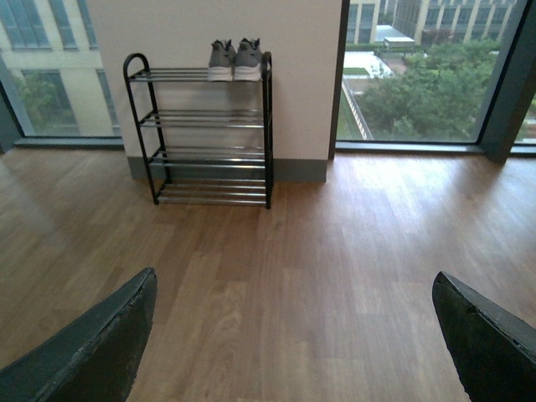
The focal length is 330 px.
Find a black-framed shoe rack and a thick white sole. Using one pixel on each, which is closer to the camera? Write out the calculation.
Black-framed shoe rack: at (172, 159), depth ≈ 148.8 cm
Thick white sole: at (216, 73), depth ≈ 113.3 cm
Compare the depths: 113.3 < 148.8
Closer to the camera: thick white sole
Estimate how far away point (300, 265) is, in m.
1.020
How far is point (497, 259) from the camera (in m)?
1.047
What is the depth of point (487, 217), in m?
1.244
